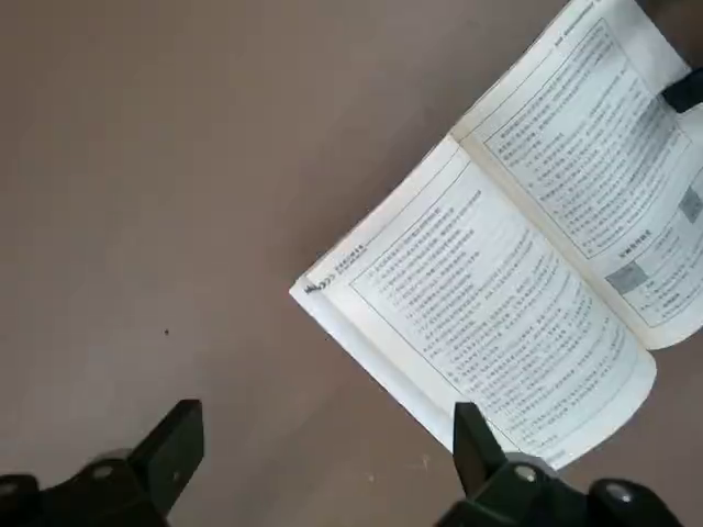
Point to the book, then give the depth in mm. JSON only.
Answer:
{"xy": [516, 286], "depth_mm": 291}

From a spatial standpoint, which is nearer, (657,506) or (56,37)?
(657,506)

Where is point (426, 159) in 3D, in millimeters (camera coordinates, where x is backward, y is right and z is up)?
(-279, 48, 72)

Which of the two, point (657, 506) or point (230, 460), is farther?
point (230, 460)

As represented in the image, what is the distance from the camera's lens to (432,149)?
286 millimetres

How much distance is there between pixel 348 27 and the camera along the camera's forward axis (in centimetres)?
29.7

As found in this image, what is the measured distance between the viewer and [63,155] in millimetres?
290

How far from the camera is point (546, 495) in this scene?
0.292 feet

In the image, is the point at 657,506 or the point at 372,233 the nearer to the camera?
the point at 657,506

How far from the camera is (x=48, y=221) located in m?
0.29

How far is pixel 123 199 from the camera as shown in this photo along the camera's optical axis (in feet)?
0.97

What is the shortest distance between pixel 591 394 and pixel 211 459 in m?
0.29

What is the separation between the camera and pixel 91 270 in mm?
300

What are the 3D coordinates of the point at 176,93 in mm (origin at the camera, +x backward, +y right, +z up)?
(-292, -122, 121)

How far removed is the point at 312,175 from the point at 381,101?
2.84 inches

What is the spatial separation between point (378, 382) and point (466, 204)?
149mm

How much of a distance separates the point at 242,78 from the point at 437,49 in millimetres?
140

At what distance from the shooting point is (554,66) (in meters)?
0.28
